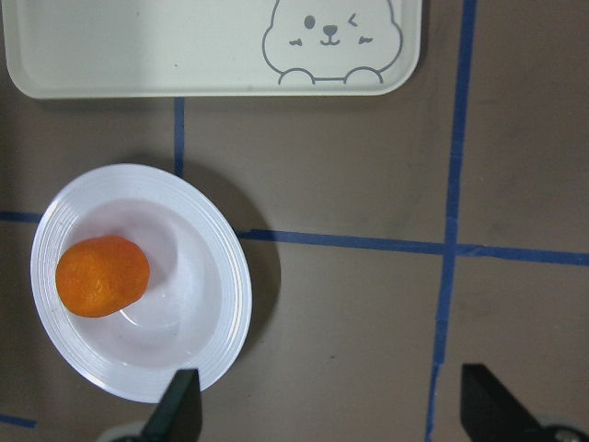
If I widen the canvas only on the side where the orange at pixel (103, 272) lies relative to the gripper, do I extend the left or right edge?
Answer:
Left
Suppose the orange at pixel (103, 272) gets bumped leftward in the photo. Does that move it toward the centre?
Answer:
No
